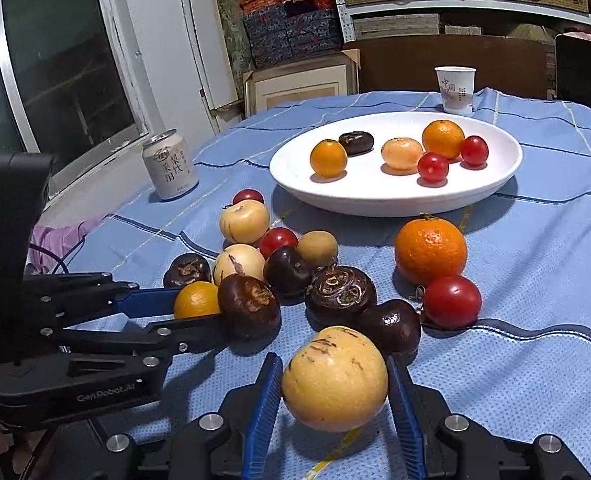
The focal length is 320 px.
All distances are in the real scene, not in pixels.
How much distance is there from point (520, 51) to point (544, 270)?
1289 millimetres

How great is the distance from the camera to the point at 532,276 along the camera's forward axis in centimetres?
16.3

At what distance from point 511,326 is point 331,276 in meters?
0.11

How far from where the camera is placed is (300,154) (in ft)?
1.21

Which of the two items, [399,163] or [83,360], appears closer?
[83,360]

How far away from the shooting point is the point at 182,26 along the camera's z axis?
1.28m

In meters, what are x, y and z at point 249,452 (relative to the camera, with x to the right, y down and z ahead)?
(-0.013, 0.051, 0.066)

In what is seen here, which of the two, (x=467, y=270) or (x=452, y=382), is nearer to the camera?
(x=452, y=382)

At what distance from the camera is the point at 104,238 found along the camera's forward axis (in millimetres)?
395

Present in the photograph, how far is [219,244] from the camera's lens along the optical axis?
0.29m

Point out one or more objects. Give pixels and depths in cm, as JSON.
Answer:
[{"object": "pale yellow striped melon", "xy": [335, 379], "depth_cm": 9.6}]

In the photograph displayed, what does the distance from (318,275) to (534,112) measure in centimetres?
55.6

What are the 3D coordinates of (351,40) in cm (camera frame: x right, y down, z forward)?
(22.7, -95.4, 129.7)

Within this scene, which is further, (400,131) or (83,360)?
(400,131)

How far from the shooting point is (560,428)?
8.6cm

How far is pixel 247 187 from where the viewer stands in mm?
385

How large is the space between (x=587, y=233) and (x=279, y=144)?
1.455 ft

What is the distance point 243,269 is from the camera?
20.8 centimetres
